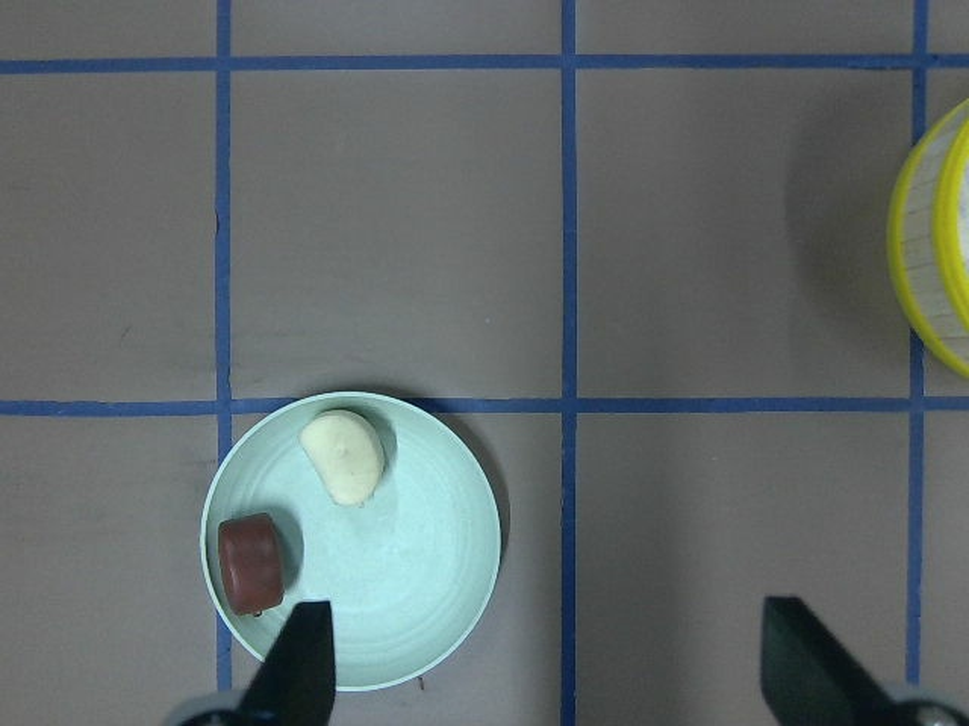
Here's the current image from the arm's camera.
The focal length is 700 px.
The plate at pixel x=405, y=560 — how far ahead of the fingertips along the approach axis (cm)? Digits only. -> 31.7
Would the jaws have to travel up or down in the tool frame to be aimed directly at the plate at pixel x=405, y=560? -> down
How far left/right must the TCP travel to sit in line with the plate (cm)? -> left by 7.1
